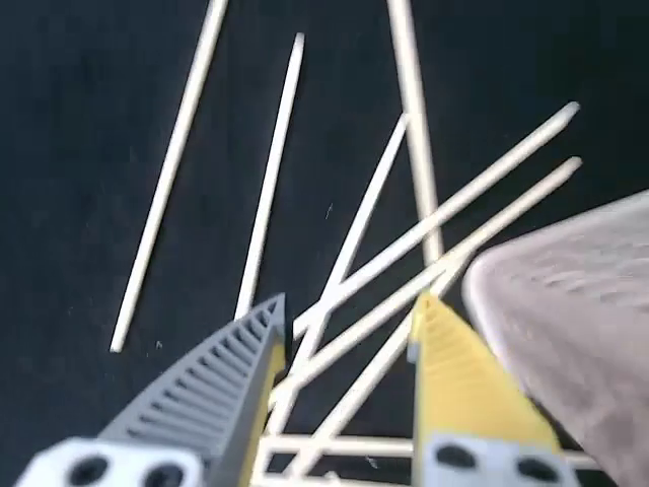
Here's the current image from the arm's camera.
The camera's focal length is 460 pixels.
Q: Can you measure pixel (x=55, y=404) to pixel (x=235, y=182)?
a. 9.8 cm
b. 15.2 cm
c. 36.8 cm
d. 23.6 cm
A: b. 15.2 cm
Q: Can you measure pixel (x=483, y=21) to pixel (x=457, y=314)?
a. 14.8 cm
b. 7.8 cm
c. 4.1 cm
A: a. 14.8 cm
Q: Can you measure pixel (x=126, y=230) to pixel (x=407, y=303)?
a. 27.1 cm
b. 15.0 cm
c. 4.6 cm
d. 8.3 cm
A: b. 15.0 cm
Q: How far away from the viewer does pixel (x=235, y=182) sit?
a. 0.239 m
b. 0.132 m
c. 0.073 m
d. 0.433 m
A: a. 0.239 m
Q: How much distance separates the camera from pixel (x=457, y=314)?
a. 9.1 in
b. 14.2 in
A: a. 9.1 in
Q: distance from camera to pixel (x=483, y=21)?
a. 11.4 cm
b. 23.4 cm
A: b. 23.4 cm
